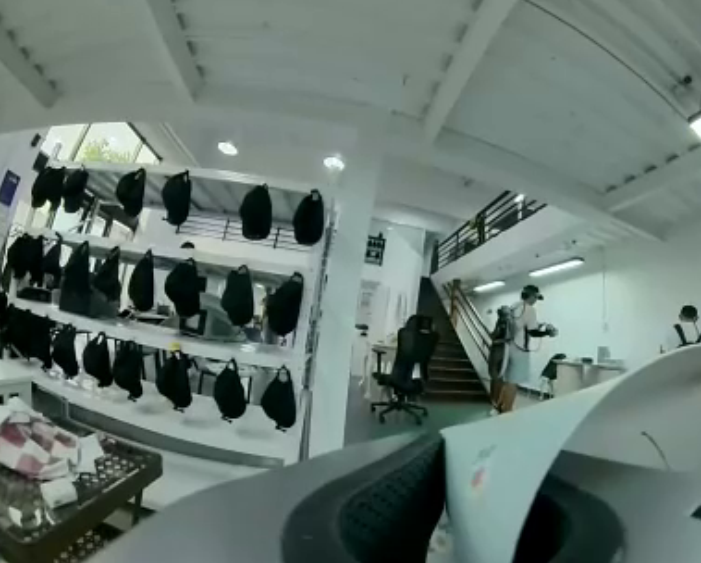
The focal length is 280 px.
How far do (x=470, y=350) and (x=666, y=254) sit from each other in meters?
3.275

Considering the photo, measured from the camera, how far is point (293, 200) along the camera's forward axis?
159.6cm

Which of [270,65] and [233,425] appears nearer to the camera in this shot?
[233,425]

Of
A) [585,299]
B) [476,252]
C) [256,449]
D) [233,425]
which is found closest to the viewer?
[256,449]

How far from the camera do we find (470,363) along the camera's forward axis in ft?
13.603

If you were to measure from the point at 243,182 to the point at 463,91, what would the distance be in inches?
60.01

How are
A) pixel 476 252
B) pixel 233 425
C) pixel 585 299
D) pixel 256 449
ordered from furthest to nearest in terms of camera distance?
pixel 476 252 → pixel 585 299 → pixel 233 425 → pixel 256 449

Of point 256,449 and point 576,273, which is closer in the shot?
point 256,449

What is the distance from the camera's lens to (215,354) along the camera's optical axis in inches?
49.89

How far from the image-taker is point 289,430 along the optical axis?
1.236 meters

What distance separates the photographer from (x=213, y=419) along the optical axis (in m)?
1.427

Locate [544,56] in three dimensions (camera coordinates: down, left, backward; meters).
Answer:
(-1.365, -1.014, -1.127)

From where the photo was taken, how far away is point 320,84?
1.908 m

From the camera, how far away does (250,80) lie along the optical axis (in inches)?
77.09

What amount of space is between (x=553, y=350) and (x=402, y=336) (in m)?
3.080

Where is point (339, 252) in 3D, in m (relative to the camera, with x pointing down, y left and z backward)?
(-0.185, 0.074, -1.846)

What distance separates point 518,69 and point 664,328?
3.260m

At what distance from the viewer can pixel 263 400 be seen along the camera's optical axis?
3.863 feet

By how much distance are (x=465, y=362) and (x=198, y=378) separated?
3690mm

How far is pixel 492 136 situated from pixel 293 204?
1.647 m

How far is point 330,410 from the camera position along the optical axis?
1688 millimetres

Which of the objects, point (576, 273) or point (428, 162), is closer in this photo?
point (428, 162)

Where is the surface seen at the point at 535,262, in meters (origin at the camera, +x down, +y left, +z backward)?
(-0.372, -3.068, -4.017)
